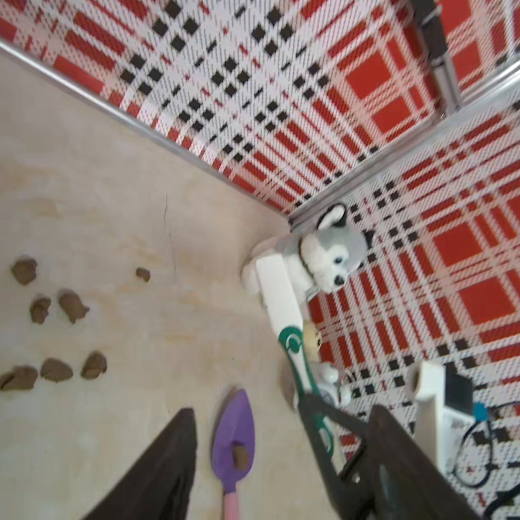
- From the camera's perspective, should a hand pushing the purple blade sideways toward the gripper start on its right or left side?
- Left
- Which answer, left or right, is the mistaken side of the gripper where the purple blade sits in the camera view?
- Right
